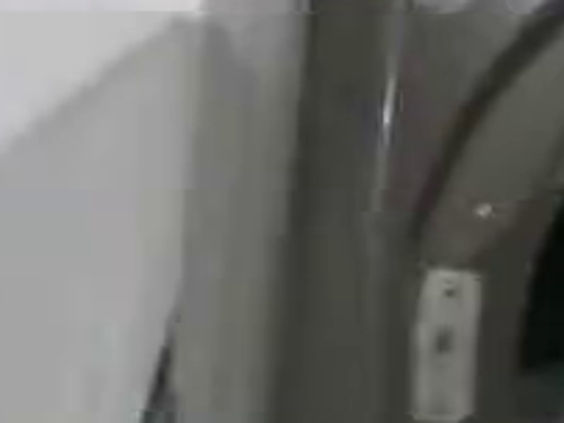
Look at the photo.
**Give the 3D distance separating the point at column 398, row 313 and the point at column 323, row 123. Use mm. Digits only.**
113

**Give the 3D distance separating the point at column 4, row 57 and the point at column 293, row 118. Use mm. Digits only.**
814

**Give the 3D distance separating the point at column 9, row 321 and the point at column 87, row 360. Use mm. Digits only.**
104

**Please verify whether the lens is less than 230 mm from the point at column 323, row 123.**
No

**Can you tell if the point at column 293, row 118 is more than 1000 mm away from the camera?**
No

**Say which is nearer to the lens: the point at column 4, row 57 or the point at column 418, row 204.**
point at column 418, row 204

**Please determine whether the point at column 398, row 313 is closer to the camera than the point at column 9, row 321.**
Yes

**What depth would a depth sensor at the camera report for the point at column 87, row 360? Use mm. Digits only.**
1219

